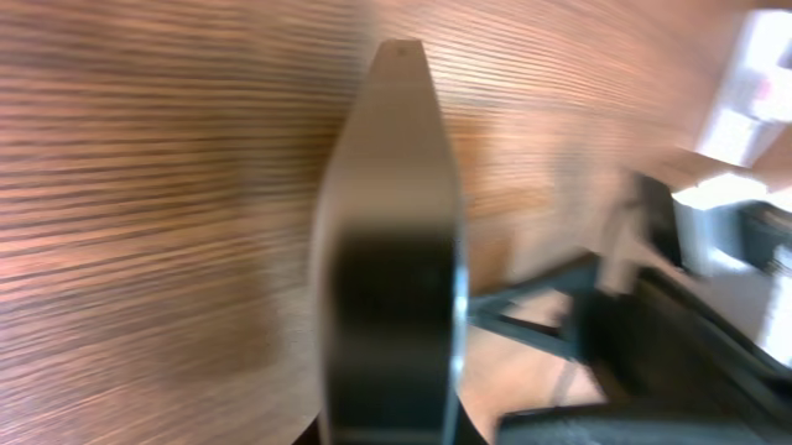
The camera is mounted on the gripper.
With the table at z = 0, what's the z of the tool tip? Around 5.8 cm
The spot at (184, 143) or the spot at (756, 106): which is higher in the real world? The spot at (756, 106)
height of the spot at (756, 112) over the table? Around 3.3 cm
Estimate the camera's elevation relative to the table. Around 11.2 cm
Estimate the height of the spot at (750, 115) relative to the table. Around 2.8 cm
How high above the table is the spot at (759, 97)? Around 3.0 cm
